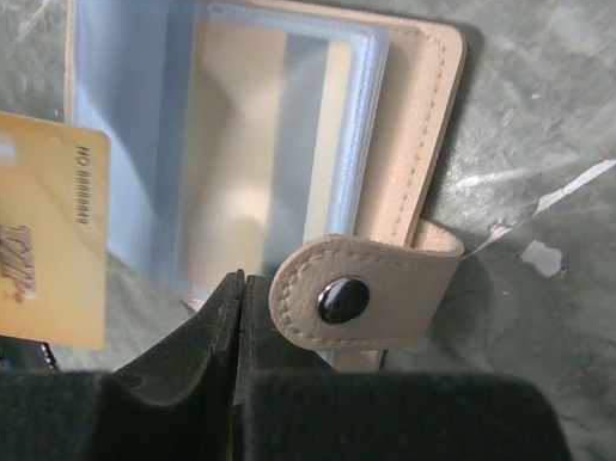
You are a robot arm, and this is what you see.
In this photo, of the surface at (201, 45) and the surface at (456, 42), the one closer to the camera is the surface at (456, 42).
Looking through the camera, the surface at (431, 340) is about 0.127 metres away.
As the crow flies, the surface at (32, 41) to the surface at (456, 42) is 0.205 metres.
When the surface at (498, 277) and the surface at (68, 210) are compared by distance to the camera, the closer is the surface at (498, 277).
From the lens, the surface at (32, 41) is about 0.228 metres away.
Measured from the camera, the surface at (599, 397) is 0.106 metres away.
